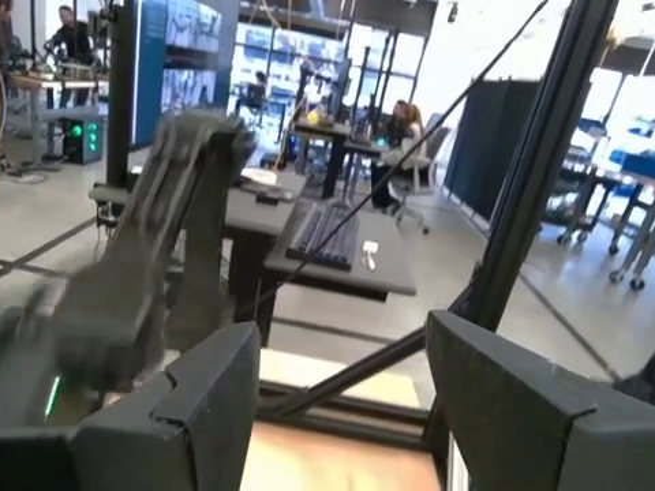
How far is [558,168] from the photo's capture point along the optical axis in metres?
0.50

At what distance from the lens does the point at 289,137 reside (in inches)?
131.17

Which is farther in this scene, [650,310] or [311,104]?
[650,310]

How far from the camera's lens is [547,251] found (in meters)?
4.92

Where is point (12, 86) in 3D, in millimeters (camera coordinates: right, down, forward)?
(-2881, -1459, 3840)

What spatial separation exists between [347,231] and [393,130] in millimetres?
2893

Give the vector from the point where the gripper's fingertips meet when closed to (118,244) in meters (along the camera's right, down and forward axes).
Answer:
(-0.158, -0.021, 0.207)

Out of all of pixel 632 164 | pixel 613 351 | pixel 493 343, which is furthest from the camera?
pixel 632 164

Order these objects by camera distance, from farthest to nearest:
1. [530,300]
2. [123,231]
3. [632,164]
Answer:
[632,164]
[530,300]
[123,231]

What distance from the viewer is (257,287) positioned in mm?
1015

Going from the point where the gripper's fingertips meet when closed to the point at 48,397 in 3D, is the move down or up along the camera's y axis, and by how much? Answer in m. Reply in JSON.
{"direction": "down", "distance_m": 0.049}

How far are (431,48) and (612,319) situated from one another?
348.6 cm

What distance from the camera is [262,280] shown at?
100.0 cm

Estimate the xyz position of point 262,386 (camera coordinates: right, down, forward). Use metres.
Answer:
(-0.100, 0.216, 0.669)

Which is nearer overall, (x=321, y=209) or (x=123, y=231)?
(x=123, y=231)

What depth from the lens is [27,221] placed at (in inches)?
118.57

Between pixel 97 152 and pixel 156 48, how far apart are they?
4.44 m

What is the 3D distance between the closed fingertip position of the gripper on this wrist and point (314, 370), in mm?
680

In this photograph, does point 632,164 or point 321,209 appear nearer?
point 321,209

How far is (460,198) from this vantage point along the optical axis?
576.8 cm

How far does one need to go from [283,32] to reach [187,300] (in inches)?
191.88

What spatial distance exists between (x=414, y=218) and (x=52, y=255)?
3.58 meters

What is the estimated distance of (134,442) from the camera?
0.04 meters

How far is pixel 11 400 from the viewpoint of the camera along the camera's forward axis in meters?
0.18

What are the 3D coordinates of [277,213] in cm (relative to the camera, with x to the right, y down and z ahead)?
(-12.3, -7.8, 107.2)

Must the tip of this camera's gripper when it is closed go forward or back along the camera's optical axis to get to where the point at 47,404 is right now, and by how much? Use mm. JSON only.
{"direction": "forward", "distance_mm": 79}

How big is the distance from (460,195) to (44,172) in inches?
186.47
